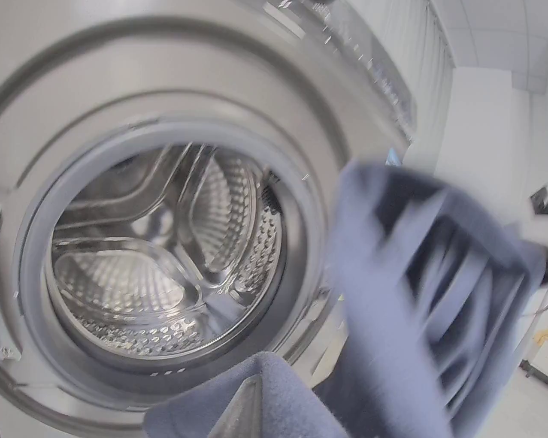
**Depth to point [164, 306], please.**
46 cm

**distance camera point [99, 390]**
14 cm

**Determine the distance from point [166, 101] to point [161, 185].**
30 cm

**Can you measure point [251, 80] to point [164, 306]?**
49 cm

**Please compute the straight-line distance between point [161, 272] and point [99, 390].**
32 cm

